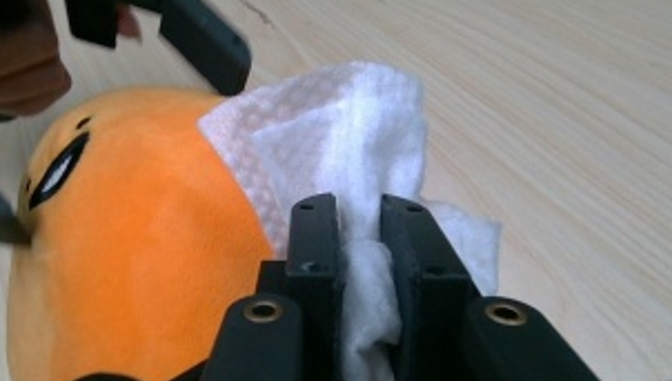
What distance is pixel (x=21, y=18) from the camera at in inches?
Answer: 6.9 inches
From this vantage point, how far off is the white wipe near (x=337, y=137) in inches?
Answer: 4.4 inches
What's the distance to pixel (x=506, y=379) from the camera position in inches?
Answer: 2.2 inches
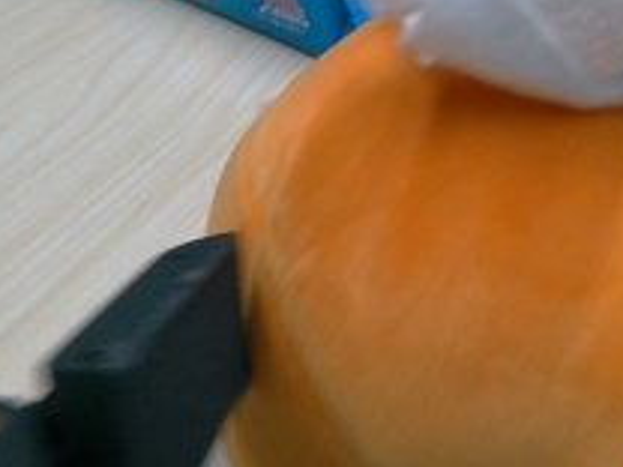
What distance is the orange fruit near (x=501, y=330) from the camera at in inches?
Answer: 2.9 inches
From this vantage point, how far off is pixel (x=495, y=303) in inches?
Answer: 2.9 inches
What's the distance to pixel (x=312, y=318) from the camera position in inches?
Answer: 3.2 inches
